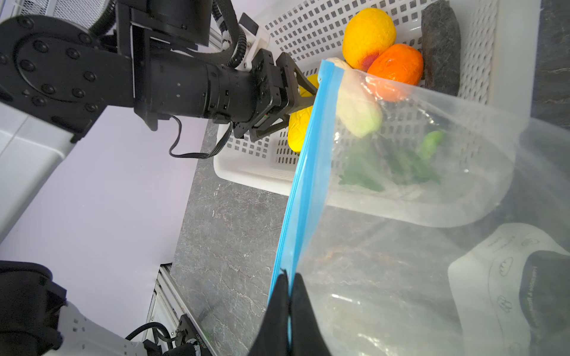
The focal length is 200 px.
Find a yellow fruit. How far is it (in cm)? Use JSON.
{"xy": [371, 28], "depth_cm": 23.6}
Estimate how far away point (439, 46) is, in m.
0.207
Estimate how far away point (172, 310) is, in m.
0.556
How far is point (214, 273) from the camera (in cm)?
46.0
